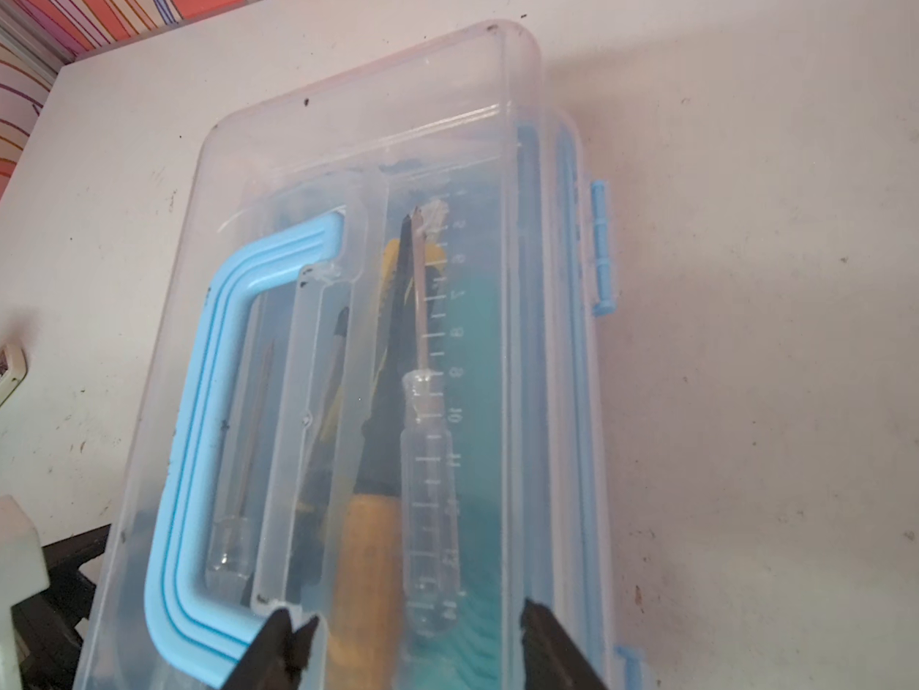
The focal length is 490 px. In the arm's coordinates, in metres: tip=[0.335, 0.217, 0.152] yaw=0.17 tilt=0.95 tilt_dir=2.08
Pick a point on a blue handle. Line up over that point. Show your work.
Blue handle: at (201, 631)
Spot straight below the gripper: (530, 602)
Gap right in the picture ≈ -0.065 m
Gap up in the picture ≈ -0.003 m
Picture right, in the arm's axes = (cos(yaw), sin(yaw)) = (cos(0.17), sin(0.17)) = (0.986, 0.169)
Picture up, in the arm's axes = (-sin(yaw), cos(yaw)) = (-0.169, 0.986)
Move = gap right × picture right + gap up × picture up = -0.065 × (0.986, 0.169) + (-0.003) × (-0.169, 0.986) = (-0.064, -0.014) m
Target = tip + move = (0.335, 0.217) + (-0.064, -0.014) = (0.271, 0.203) m
Distance to move = √((-0.064)² + (-0.014)²) = 0.066 m
Lined up already (within 0.02 m)? 0.066 ≥ 0.02, so no
